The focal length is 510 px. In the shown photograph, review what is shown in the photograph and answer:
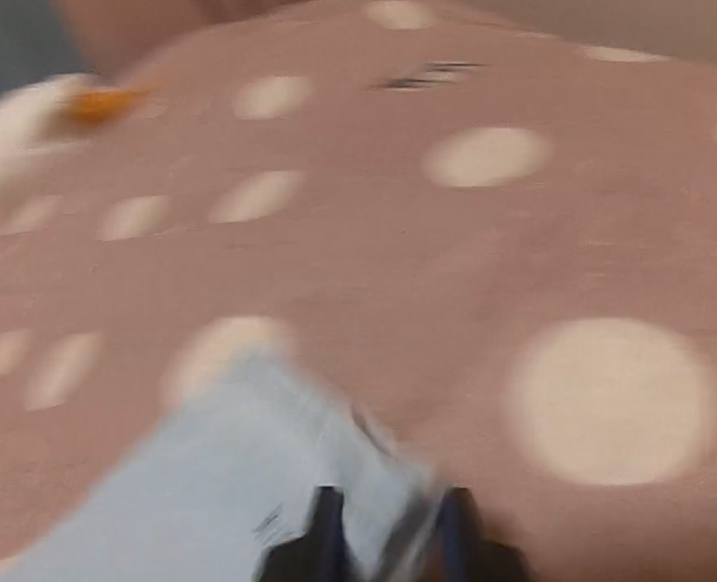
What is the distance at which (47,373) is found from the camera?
35.4 centimetres

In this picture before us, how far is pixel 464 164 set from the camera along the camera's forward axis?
1.047 ft

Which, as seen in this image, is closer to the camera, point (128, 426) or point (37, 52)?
point (128, 426)

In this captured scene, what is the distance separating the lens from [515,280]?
23.9cm

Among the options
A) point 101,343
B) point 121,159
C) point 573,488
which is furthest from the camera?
point 121,159

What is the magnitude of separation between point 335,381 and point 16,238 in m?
0.526

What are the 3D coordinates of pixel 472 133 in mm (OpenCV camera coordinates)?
(78, -113, 343)

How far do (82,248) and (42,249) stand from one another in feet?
0.287

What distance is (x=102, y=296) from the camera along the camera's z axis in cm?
38.6

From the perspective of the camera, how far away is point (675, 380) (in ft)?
0.543

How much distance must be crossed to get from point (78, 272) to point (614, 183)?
44.3cm

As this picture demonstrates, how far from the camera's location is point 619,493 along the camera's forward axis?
14.8 centimetres

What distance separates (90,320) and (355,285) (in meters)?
0.235

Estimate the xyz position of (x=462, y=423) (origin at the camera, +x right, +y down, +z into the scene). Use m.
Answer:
(0.041, 0.053, 0.197)

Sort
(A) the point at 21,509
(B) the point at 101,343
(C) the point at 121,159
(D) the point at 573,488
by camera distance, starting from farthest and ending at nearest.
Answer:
(C) the point at 121,159
(B) the point at 101,343
(A) the point at 21,509
(D) the point at 573,488

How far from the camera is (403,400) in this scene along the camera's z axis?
0.213 meters

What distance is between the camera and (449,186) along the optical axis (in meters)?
0.308

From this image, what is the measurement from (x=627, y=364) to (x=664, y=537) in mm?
72

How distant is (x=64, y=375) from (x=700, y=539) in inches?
15.69

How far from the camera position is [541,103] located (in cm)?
34.4

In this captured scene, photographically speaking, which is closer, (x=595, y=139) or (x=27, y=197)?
(x=595, y=139)

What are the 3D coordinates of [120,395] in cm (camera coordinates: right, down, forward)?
(-14.8, 5.9, 28.8)

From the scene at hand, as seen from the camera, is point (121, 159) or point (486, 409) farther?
point (121, 159)
